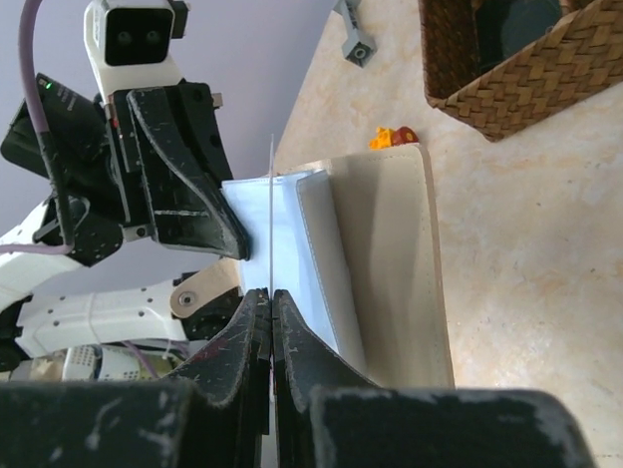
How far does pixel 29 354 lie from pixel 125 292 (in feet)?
0.428

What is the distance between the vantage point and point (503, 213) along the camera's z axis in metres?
0.363

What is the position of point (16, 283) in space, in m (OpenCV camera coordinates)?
(-0.295, 0.050, 0.409)

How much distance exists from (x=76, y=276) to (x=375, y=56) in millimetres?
632

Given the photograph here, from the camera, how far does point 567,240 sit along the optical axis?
0.314 metres

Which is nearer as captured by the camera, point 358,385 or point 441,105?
point 358,385

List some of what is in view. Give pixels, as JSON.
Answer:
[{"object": "card holder", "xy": [389, 264]}]

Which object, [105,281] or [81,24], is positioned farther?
[105,281]

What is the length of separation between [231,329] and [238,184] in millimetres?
137

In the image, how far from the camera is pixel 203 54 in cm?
71.7

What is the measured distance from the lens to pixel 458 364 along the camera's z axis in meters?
0.363

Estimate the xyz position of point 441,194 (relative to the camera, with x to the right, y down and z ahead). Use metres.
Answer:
(0.124, -0.038, 0.424)

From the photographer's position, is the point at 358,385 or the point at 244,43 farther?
the point at 244,43

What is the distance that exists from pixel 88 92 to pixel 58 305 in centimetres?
36.0

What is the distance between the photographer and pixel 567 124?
0.336m

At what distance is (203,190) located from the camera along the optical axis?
0.243 meters

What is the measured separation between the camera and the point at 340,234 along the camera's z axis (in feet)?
0.638

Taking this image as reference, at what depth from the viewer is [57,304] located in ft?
1.633
